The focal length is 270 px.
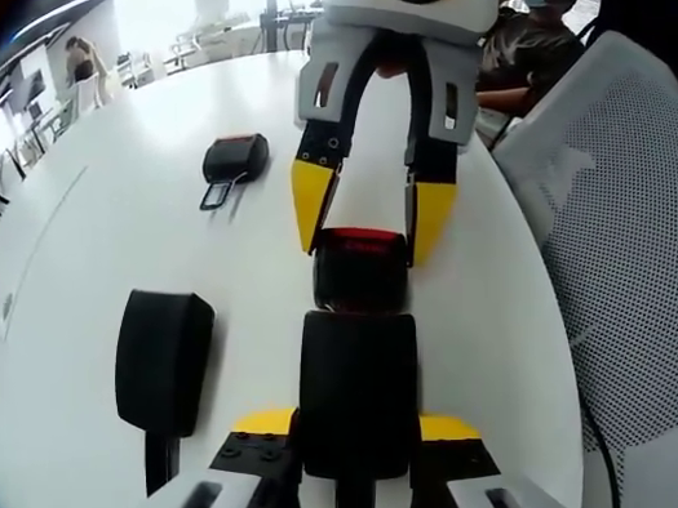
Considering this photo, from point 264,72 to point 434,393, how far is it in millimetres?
518

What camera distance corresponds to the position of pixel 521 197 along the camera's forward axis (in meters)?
0.227

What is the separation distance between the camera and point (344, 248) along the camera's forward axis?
0.460 feet

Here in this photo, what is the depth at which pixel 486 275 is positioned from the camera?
163 mm

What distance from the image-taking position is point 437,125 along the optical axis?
121 millimetres

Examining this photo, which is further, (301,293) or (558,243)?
(558,243)

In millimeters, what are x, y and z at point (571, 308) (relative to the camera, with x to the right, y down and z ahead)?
(188, 39, 158)

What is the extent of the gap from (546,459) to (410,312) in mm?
132

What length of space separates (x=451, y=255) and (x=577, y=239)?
124mm

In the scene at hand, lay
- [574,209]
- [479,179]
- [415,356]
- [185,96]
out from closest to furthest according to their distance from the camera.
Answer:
[415,356], [574,209], [479,179], [185,96]

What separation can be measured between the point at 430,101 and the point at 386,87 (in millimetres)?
291

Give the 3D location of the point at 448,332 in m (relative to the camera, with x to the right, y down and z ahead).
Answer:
(0.062, 0.043, 0.140)

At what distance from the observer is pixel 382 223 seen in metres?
0.185

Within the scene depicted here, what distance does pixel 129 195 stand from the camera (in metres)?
0.208

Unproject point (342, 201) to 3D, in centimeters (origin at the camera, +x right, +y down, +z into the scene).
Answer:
(0.3, -3.8, 19.6)

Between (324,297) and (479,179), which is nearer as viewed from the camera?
(324,297)

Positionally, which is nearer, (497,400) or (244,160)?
(497,400)

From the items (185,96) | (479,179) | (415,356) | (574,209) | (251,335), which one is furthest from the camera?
(185,96)

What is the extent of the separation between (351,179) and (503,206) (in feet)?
0.435

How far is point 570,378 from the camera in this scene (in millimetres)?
118

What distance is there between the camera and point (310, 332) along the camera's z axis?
10.8 centimetres

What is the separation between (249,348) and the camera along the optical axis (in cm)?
13.3

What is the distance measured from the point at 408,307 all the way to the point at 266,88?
0.369 meters
